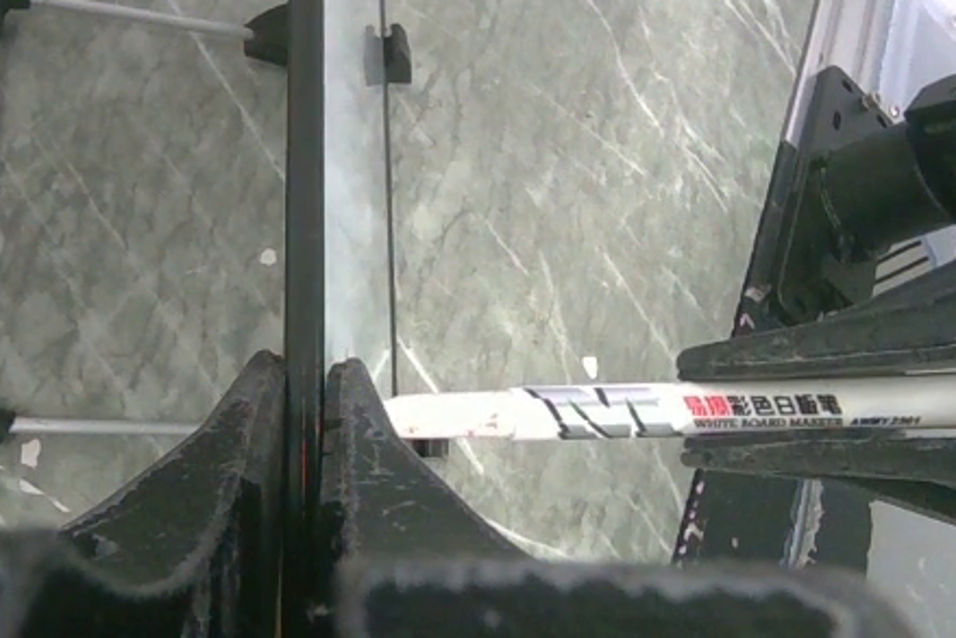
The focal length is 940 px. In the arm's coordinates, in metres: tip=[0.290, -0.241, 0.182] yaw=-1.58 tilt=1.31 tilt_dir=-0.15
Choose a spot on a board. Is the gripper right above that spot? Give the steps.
Board: pixel (305, 64)
Going straight down, the gripper lands at: (66, 507)
Error right in the image ≈ -0.013 m (as if seen from straight overhead; perspective puts the point's pixel right of the landing spot)
Error up in the image ≈ 0.042 m
Image right, in the arm's axes = (cos(yaw), sin(yaw)) = (cos(-1.58), sin(-1.58)) = (-0.009, -1.000)
Image up, in the arm's axes = (-sin(yaw), cos(yaw)) = (1.000, -0.009)
Move = error right × image right + error up × image up = -0.013 × (-0.009, -1.000) + 0.042 × (1.000, -0.009) = (0.042, 0.013) m
Goal = tip + move = (0.290, -0.241) + (0.042, 0.013) = (0.332, -0.228) m
Distance to move = √(0.042² + 0.013²) = 0.044 m
Lined up (within 0.02 m)? 0.044 ≥ 0.02, so no
